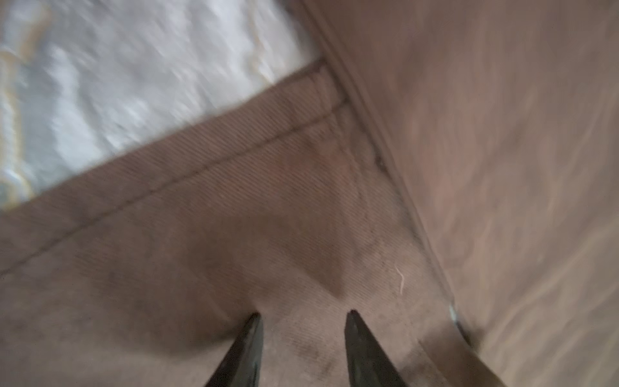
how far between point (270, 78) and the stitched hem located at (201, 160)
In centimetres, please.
3.5 cm.
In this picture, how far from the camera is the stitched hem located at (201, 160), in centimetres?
7.3 cm.
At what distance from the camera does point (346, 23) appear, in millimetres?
74 mm.
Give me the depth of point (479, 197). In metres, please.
0.113 m.
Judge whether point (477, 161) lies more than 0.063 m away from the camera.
Yes.
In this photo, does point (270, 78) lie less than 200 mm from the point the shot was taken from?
Yes.
